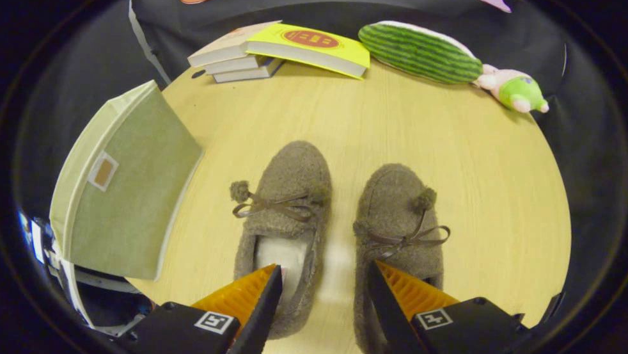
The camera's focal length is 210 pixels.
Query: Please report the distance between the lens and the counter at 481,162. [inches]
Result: 9.9 inches.
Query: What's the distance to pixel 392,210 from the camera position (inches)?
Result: 6.7 inches.
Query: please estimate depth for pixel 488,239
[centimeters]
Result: 18.8 centimeters.
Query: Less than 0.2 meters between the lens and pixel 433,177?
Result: No.
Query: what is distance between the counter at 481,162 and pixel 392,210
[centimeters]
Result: 22.0 centimeters.
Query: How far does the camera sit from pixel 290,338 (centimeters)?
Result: 16.5 centimeters.
